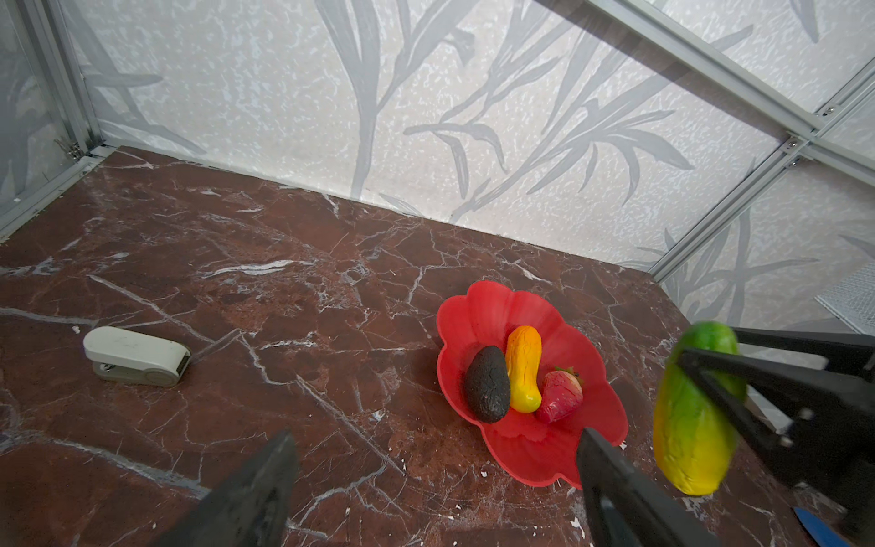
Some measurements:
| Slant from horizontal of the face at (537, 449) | 30 deg |
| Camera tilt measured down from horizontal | 39 deg |
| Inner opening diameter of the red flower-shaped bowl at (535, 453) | 9.1 inches |
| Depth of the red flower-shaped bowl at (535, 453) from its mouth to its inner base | 1.8 inches |
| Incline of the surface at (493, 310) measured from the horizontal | 46 deg |
